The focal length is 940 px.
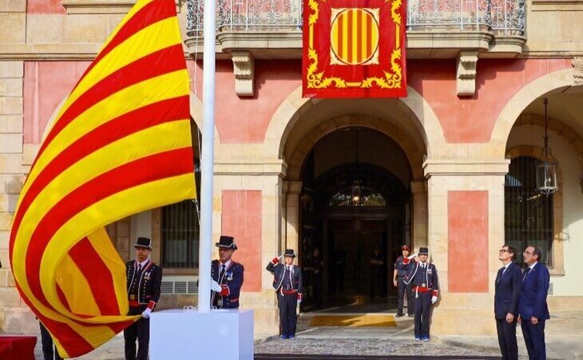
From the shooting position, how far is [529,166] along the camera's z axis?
72.0ft

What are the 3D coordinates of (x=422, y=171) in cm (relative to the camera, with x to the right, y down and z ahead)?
(306, -20, 2212)

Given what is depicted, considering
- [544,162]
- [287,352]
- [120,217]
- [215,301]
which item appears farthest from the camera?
[544,162]

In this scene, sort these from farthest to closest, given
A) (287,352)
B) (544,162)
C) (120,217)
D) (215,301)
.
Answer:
(544,162), (287,352), (215,301), (120,217)

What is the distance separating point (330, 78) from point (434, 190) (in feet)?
9.19

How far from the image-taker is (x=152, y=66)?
8789 millimetres

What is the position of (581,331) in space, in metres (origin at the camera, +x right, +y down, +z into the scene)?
(5.37, 2.80, 17.48)

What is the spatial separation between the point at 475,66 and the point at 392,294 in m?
11.9

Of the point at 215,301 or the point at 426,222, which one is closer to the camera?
the point at 215,301

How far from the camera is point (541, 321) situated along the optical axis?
12.0 meters

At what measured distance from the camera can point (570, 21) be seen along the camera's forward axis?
17328mm

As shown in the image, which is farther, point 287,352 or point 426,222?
point 426,222

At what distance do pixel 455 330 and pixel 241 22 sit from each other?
6766mm

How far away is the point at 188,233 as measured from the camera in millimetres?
21359

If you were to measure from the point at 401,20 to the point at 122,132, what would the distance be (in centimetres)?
924

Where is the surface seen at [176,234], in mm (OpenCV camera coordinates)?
(-2597, 1221, 21375)

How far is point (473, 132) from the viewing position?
57.3 ft

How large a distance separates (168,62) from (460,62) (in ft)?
30.7

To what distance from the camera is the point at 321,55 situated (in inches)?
667

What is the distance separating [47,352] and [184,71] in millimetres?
5489

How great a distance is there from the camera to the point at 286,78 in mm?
17734

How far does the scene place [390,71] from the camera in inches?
669
